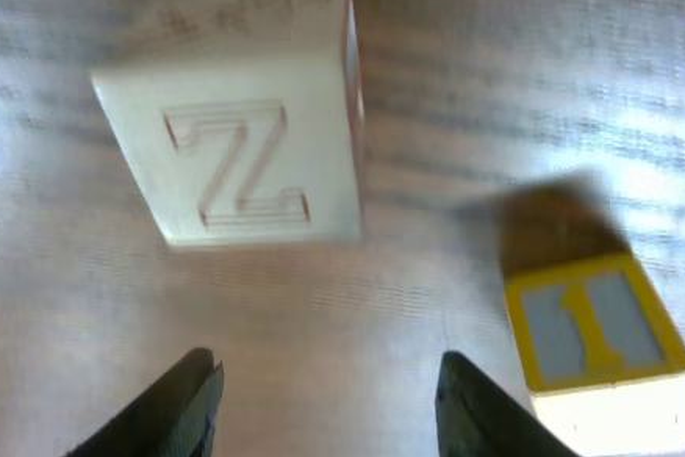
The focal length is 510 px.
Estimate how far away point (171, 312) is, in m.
0.139
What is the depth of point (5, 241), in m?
0.125
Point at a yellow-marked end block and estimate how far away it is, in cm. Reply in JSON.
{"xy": [604, 356], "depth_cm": 9.9}
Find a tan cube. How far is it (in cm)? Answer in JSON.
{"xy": [229, 86], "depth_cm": 6.0}
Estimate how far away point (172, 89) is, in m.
0.060
